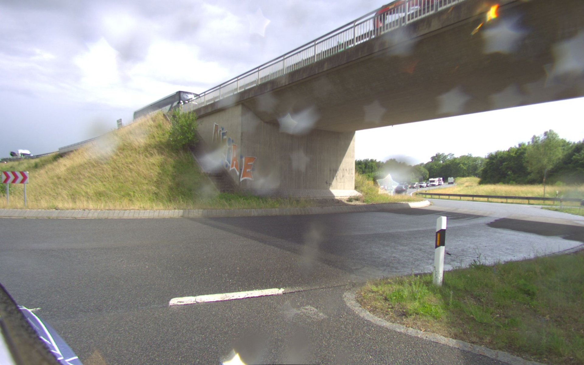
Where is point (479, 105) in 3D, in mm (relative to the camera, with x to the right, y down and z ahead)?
(9892, -3812, 15644)

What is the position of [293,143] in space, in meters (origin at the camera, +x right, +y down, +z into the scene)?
(0.45, -2.57, 21.19)

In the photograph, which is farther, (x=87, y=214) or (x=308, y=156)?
(x=308, y=156)

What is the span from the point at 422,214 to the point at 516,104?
25.6 feet

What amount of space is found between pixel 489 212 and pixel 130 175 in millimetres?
19932

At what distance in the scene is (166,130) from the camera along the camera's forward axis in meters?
21.0

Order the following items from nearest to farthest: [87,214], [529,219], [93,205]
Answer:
1. [87,214]
2. [93,205]
3. [529,219]

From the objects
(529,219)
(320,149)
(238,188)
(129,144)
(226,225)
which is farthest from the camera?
(320,149)

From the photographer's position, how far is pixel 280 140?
67.0 feet

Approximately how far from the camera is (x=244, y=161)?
18.6 metres

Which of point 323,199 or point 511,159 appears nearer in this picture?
point 323,199

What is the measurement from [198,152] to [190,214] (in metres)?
9.63

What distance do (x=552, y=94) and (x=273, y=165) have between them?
48.3ft

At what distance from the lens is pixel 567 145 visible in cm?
7079

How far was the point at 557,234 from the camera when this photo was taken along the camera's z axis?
9.71 m

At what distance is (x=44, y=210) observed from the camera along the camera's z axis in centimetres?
1125

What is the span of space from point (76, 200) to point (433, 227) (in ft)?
44.9

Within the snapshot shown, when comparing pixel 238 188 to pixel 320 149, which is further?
pixel 320 149

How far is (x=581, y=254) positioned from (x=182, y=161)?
58.4 feet

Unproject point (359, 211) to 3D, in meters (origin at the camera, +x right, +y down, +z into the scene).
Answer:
(3.47, 1.41, 14.54)

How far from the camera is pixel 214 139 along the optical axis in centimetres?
2084

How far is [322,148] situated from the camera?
2307 centimetres

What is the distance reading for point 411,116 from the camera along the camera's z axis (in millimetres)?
18437
